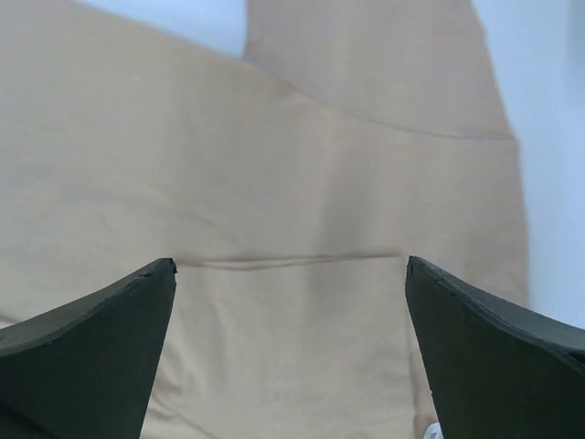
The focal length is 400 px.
Report the depth value at pixel 132,99. A rough figure will do. roughly 32 centimeters
How far away from the viewer does pixel 300,102 sit? A rough figure will do. roughly 31 centimeters
Distance of pixel 103,89 from the lens? A rough figure will do. roughly 32 centimeters
i need the depth for pixel 59,147
A rough figure will do. roughly 31 centimeters
How far are pixel 59,147 and pixel 300,102 from each other? A rough figure will do. roughly 20 centimeters
please estimate depth for pixel 410,51
A rough figure will do. roughly 32 centimeters
What is the true 3D distance from pixel 410,51 to pixel 103,89? A rough figure will do. roughly 25 centimeters
